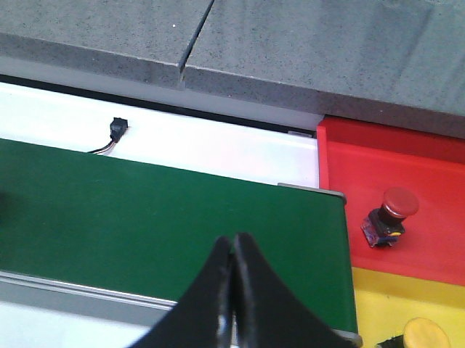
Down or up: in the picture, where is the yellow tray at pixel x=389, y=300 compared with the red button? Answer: down
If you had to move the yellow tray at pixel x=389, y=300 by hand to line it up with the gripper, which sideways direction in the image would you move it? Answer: left
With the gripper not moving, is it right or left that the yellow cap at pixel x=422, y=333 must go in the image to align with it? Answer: left
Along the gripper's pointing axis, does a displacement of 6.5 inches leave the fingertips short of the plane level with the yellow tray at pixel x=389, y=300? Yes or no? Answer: yes
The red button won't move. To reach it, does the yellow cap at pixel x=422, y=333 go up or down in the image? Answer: up
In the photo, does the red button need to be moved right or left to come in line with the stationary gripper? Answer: left
